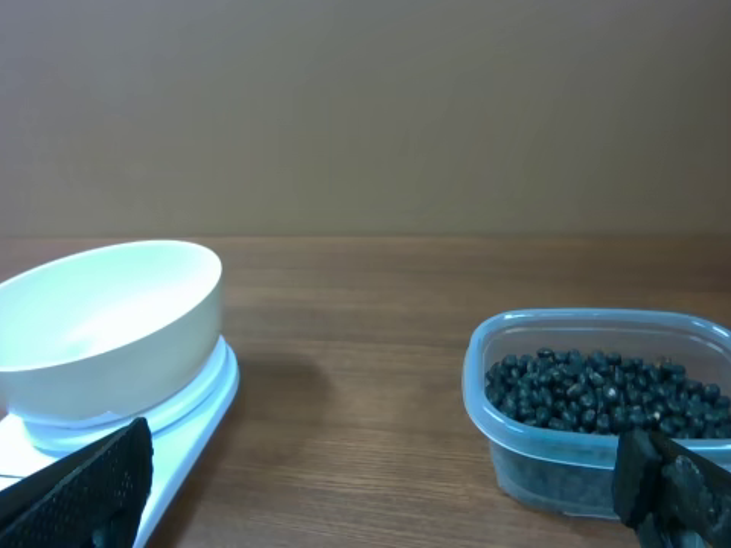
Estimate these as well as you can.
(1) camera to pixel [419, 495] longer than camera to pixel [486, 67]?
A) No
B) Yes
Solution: A
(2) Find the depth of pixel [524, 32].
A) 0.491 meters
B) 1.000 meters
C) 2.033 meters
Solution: A
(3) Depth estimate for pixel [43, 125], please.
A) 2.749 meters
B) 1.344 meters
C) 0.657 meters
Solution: C
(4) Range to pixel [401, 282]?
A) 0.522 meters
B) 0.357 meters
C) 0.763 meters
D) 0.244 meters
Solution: A
